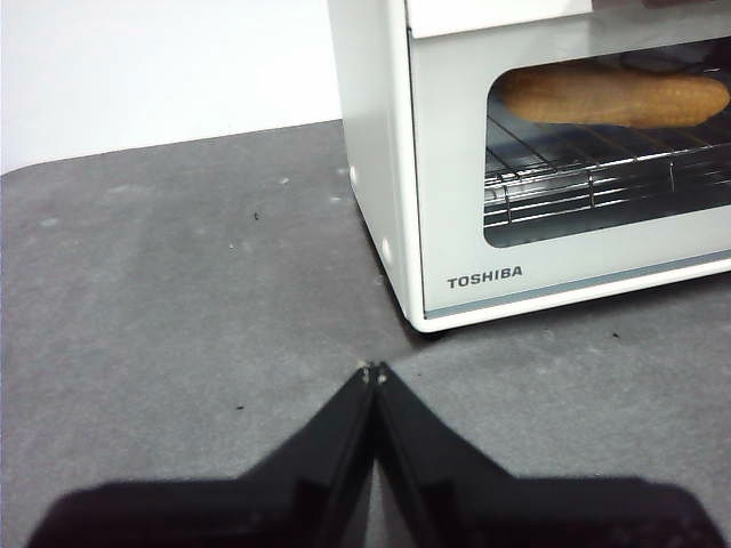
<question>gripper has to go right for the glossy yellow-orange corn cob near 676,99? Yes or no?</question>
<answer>yes</answer>
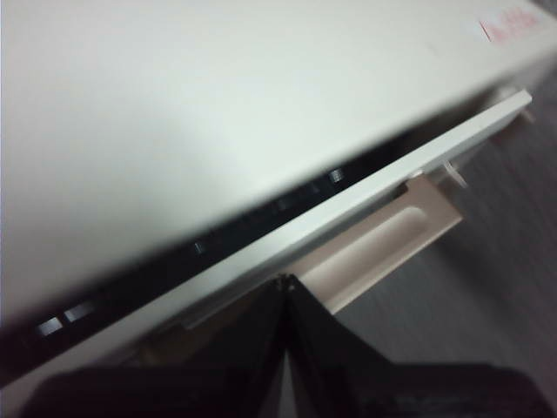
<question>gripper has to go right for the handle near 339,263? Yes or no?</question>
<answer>yes</answer>
